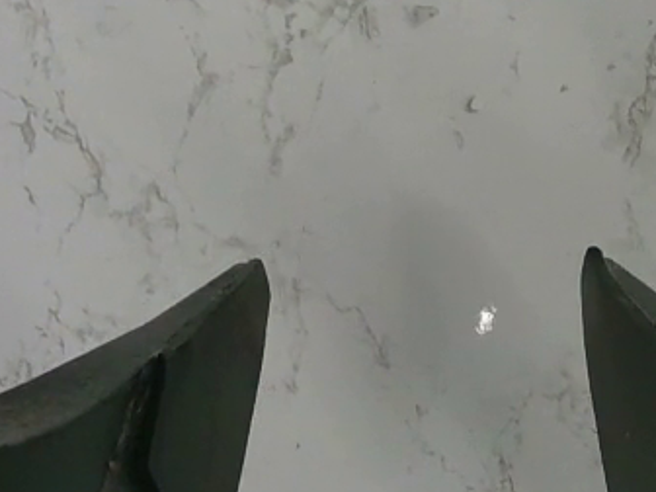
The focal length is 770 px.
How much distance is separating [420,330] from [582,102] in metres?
0.086

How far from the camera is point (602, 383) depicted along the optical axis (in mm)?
124

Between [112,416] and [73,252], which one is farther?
[73,252]

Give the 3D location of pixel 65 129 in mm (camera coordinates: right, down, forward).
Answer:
(-90, -41, 276)

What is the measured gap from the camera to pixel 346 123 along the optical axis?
0.798 feet

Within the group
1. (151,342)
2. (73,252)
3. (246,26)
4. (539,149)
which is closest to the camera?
(151,342)

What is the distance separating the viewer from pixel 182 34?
260 mm

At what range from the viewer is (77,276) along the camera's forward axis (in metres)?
0.276

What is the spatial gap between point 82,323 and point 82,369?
189mm

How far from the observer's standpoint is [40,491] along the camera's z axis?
71mm

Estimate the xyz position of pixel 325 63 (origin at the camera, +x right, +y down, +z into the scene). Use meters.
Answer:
(-0.001, -0.059, 0.245)

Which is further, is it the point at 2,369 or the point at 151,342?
the point at 2,369

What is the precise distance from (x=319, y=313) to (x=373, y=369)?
2.5cm

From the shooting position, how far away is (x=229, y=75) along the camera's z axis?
0.838ft

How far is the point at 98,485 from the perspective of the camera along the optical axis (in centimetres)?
8.2

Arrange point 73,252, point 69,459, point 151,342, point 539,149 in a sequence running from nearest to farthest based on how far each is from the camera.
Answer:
point 69,459 < point 151,342 < point 539,149 < point 73,252

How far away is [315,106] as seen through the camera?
0.809ft

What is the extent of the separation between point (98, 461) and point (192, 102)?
0.193 metres

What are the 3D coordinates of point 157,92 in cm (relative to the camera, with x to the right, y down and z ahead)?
(-5.7, -5.2, 26.4)

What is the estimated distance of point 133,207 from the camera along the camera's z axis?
268 millimetres

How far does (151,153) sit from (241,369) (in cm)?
14.7

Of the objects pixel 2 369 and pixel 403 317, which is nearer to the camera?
pixel 403 317

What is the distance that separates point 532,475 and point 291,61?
0.490ft
